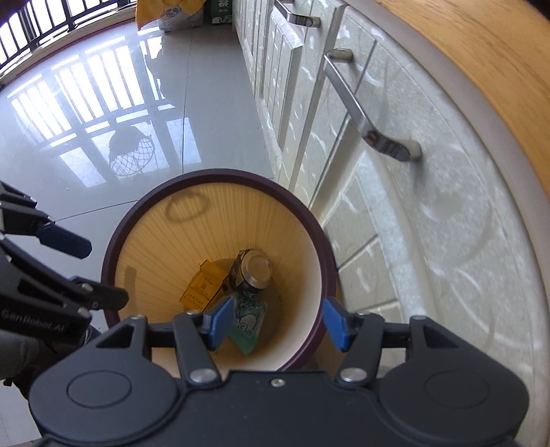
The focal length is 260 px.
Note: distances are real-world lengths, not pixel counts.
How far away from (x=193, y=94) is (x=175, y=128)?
0.528ft

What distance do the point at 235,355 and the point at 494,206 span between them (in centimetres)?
41.9

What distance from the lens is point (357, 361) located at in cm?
6.2

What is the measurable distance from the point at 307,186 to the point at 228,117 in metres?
0.482

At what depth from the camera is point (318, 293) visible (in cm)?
25.9

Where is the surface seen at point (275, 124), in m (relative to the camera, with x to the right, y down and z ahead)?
(-0.010, -0.204, 0.428)

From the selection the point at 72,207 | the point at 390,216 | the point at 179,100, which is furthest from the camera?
the point at 179,100

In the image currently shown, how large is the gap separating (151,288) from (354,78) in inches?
13.68

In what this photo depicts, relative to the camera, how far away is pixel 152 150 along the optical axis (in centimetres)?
59.8

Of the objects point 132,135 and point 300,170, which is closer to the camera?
point 300,170

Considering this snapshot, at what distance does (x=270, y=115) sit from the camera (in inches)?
18.02

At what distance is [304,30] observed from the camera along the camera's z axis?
0.204 meters

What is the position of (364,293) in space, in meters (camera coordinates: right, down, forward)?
(0.070, 0.045, 0.202)

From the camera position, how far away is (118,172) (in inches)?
22.20

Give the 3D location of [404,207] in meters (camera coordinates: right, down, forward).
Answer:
(0.071, -0.018, 0.135)

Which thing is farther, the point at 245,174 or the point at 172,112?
the point at 172,112

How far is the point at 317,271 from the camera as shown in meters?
0.268

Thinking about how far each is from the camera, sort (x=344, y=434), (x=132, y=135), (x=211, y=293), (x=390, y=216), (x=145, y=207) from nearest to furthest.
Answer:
(x=344, y=434), (x=390, y=216), (x=145, y=207), (x=211, y=293), (x=132, y=135)

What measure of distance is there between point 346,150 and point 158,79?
0.880 m

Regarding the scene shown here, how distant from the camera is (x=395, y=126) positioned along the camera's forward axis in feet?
0.408

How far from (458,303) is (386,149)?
0.083 meters

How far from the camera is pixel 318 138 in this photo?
24.6 centimetres

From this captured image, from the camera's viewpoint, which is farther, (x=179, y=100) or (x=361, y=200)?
(x=179, y=100)
